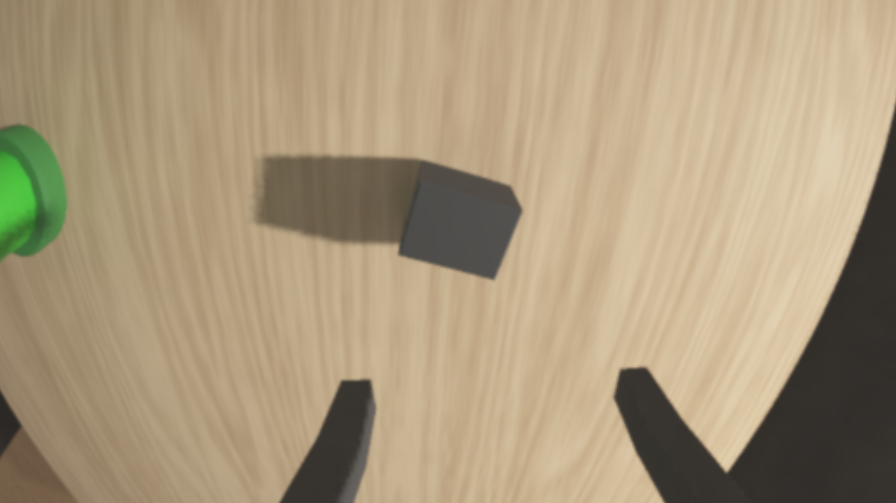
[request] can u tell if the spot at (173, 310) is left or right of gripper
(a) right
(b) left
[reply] b
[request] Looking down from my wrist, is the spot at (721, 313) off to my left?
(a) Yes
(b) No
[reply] b
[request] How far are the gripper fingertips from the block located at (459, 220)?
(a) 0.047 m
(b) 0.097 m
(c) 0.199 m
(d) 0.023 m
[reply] b
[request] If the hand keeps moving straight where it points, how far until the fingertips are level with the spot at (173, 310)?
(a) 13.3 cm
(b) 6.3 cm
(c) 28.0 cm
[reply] a
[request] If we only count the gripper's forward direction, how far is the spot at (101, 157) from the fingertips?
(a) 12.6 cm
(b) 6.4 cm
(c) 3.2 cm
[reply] a
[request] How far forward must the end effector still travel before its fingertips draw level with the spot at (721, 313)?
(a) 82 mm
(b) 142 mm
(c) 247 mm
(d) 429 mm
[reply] b
